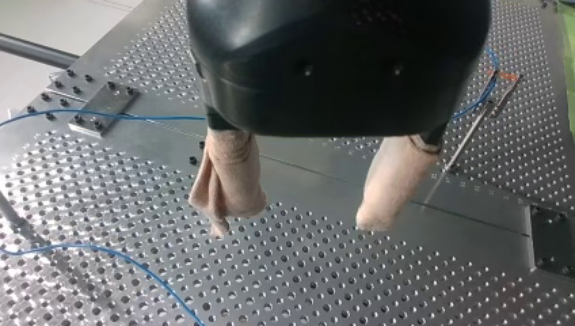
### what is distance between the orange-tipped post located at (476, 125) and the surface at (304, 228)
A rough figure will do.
Approximately 254 millimetres.

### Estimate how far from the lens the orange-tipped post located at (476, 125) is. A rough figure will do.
Approximately 523 millimetres.

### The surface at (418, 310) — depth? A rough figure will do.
Approximately 449 millimetres.

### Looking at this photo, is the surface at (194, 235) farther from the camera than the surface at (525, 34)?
No.

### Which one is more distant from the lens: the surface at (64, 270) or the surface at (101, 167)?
The surface at (101, 167).

